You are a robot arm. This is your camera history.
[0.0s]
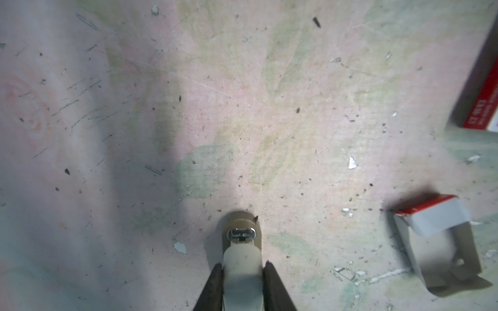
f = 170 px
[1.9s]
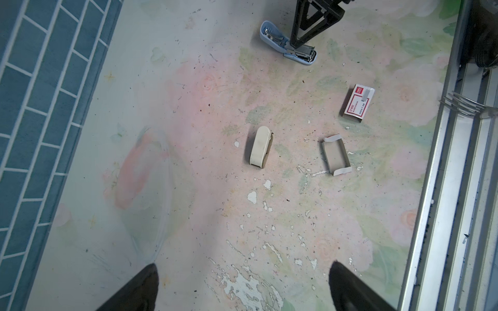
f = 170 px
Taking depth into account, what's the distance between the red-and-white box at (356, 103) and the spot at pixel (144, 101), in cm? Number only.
43.3
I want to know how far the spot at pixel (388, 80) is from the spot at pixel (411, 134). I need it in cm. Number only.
9.2
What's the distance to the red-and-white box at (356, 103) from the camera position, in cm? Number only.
28.8
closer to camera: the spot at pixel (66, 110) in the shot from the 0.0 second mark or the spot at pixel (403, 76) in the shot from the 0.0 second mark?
spot at pixel (403, 76) in the shot from the 0.0 second mark
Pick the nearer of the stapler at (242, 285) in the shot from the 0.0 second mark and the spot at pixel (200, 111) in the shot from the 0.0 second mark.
stapler at (242, 285) in the shot from the 0.0 second mark
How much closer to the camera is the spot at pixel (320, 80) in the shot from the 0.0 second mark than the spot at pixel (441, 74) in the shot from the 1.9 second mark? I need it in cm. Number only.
18.5
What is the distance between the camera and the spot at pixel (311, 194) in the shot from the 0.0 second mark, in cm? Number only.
11.4
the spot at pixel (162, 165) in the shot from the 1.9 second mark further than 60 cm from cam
No
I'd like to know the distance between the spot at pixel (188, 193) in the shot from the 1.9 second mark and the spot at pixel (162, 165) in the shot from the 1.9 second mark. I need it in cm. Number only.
8.5
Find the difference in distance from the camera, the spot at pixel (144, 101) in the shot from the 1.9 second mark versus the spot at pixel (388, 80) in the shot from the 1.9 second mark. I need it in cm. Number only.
10.9
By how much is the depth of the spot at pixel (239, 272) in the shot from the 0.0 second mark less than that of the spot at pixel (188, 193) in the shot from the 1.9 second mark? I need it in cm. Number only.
26.5
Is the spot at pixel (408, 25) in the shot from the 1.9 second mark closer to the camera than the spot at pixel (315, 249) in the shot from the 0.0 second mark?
No
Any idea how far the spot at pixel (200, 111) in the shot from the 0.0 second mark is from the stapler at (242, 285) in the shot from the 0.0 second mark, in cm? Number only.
9.1
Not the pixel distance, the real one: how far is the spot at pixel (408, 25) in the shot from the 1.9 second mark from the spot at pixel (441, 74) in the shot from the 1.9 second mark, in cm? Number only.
9.4
